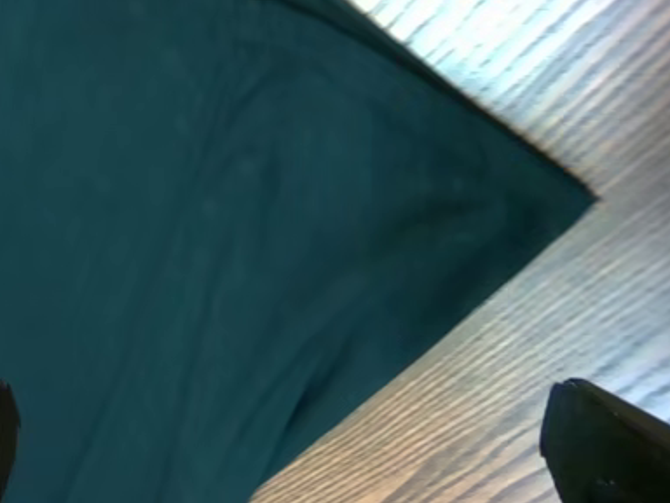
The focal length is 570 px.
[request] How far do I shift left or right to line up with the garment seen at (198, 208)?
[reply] My estimate is 4.0 cm left.
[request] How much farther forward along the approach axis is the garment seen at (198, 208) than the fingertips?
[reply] Close to 17.1 cm.
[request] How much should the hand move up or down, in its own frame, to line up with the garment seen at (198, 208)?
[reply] You'd move 4.4 cm down.
